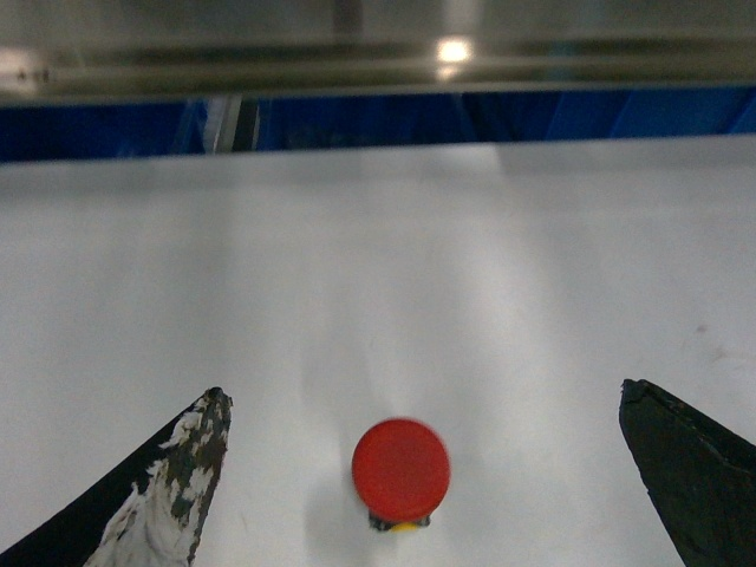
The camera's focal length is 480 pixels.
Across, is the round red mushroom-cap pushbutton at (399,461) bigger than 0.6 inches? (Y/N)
Y

